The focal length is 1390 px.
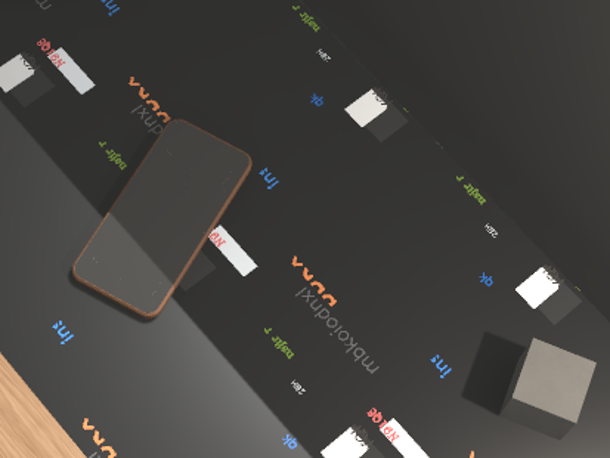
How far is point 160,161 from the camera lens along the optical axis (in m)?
1.076

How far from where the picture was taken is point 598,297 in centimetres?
113.1

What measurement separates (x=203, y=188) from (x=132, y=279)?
0.092m

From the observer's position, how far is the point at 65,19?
112.9 cm

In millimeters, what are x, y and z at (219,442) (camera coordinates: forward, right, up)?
(1001, -62, -154)

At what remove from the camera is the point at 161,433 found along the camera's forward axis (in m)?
1.000

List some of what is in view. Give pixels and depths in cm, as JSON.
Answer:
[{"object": "phone", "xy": [161, 217], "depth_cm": 105.8}, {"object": "block", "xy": [547, 389], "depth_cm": 98.2}]

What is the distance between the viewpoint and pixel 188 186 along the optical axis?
106.9 cm

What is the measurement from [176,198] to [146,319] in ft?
0.321

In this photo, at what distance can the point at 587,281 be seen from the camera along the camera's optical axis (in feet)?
3.708

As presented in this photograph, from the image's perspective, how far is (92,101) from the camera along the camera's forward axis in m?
1.102

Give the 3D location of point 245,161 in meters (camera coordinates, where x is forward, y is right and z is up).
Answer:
(1.081, -0.046, 0.052)

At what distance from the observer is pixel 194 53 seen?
1.125 meters
